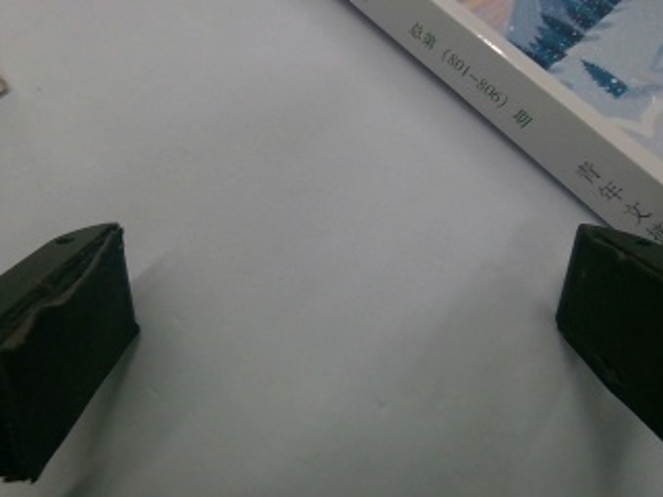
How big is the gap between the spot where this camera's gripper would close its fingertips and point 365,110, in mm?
39

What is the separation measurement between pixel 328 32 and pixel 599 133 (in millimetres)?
77

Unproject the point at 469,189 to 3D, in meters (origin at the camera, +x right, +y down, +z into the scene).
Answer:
(0.034, -0.014, 0.111)

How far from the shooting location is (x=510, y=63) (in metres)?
0.10

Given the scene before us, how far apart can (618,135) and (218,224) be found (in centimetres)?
8.9

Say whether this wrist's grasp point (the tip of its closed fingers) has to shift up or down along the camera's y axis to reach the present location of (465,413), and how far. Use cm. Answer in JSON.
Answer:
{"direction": "down", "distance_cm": 3.1}

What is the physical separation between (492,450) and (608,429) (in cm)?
2.4

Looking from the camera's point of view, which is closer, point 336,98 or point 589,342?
point 589,342

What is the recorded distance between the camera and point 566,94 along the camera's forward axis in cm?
9.9

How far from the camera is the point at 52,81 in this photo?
119mm

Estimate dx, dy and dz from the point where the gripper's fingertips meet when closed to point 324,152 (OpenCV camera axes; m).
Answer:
(-0.008, -0.026, 0.002)

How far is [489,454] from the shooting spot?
89 millimetres

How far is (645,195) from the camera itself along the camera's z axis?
0.10 m

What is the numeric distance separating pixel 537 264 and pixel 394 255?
0.108 feet

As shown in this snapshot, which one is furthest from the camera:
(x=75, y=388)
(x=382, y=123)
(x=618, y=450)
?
(x=382, y=123)

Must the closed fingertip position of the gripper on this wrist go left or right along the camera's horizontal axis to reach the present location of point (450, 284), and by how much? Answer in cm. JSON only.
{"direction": "right", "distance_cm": 2.1}

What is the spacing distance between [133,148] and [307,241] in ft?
0.17

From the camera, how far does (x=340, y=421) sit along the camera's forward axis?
90mm

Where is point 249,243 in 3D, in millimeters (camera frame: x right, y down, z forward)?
(-19, -1, 103)

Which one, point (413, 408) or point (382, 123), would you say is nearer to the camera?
point (413, 408)

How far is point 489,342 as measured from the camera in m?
0.10

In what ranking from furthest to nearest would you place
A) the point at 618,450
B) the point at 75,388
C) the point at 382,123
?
the point at 382,123, the point at 618,450, the point at 75,388

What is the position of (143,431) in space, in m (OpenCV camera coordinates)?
(-0.037, 0.036, 0.087)

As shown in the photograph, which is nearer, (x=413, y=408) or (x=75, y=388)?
(x=75, y=388)

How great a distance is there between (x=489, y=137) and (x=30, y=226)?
11.5 centimetres

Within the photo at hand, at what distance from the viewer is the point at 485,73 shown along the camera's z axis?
0.11 meters

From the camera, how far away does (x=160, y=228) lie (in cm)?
10.4
